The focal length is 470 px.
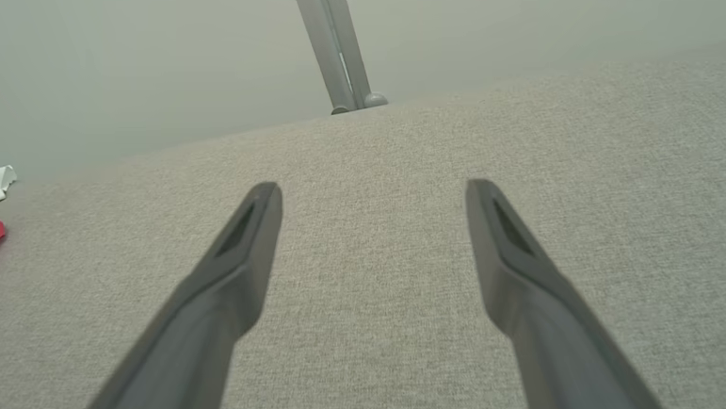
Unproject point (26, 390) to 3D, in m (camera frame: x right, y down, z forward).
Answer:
(-0.197, 0.109, 0.274)

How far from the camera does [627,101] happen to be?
1.144 ft

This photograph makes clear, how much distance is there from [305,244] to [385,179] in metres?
0.078

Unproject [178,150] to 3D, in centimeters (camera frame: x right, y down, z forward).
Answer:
(-19.4, -5.7, 47.9)

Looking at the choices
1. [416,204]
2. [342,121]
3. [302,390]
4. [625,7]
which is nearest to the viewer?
[302,390]

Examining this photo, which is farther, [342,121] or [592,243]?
[342,121]

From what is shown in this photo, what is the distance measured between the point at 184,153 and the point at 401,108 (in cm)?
22.7

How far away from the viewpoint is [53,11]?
2.209 feet

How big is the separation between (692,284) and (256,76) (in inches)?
25.90

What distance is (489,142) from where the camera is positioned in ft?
1.135

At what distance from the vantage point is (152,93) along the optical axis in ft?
2.497

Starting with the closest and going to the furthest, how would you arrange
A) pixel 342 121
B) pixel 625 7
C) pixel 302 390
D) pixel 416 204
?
pixel 302 390, pixel 416 204, pixel 342 121, pixel 625 7

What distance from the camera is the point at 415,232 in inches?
11.41

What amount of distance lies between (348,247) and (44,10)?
0.697m

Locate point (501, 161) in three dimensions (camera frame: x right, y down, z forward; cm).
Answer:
(9.6, -3.0, 32.3)

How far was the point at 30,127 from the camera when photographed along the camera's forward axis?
81.7 centimetres

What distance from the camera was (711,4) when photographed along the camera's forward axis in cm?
61.9

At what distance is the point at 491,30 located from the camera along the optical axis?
66.5 centimetres

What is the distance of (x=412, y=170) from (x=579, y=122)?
0.421 ft

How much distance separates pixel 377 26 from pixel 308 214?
1.464ft

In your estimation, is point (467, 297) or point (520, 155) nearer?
point (467, 297)

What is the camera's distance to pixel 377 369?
23.0 cm

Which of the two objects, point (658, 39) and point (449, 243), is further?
point (658, 39)
